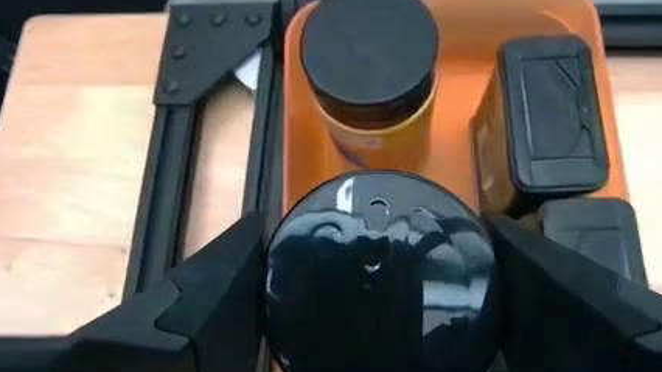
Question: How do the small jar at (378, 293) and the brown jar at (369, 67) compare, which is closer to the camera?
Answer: Between the small jar at (378, 293) and the brown jar at (369, 67), the one closer to the camera is the small jar.

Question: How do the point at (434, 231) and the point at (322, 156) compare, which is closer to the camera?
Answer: Between the point at (434, 231) and the point at (322, 156), the one closer to the camera is the point at (434, 231).

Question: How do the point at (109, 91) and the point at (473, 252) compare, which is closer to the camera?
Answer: Between the point at (109, 91) and the point at (473, 252), the one closer to the camera is the point at (473, 252).

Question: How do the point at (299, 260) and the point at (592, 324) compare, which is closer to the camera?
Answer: Between the point at (299, 260) and the point at (592, 324), the one closer to the camera is the point at (592, 324).

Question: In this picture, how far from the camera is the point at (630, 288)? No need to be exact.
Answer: From where the picture was taken, the point at (630, 288) is about 7 cm away.

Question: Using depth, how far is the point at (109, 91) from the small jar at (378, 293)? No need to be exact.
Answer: The point at (109, 91) and the small jar at (378, 293) sit about 26 cm from each other.

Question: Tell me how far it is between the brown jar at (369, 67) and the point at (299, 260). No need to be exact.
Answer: The point at (299, 260) lies at a distance from the brown jar at (369, 67) of about 8 cm.

